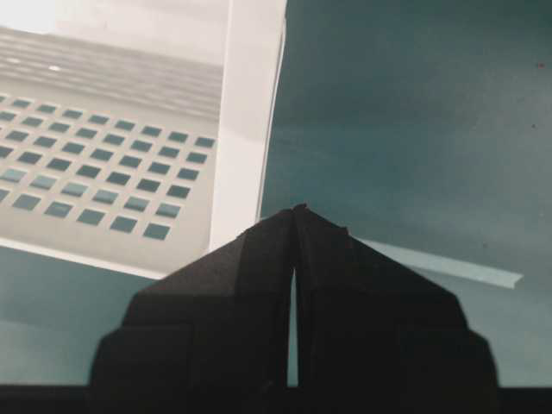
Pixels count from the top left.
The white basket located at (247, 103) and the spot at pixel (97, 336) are 320 mm apart.
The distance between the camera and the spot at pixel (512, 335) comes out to 370 mm.
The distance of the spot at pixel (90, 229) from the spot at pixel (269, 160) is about 118 mm.
